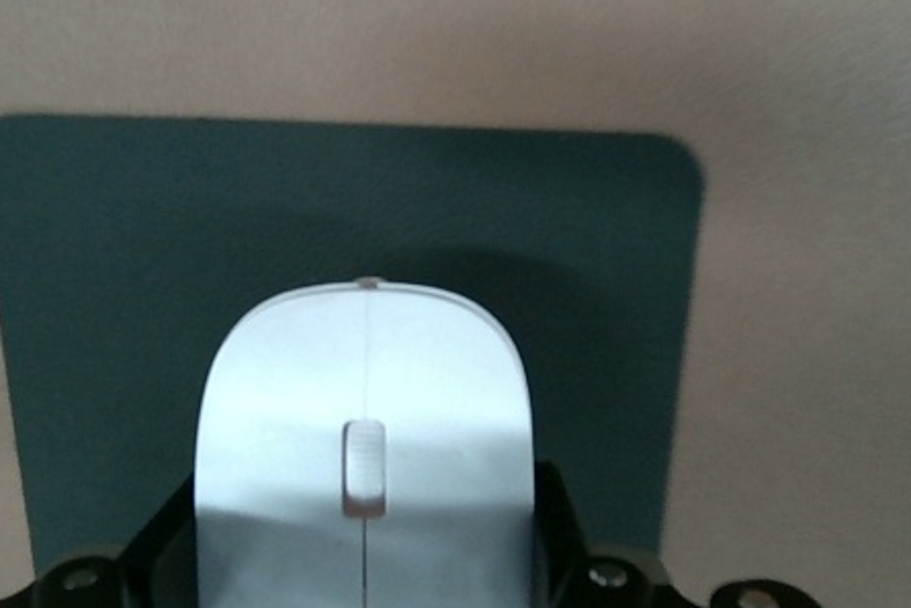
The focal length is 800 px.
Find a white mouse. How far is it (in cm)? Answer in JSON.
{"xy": [369, 447], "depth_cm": 12.5}
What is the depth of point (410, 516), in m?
0.125
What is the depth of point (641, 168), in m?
0.168
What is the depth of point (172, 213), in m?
0.180
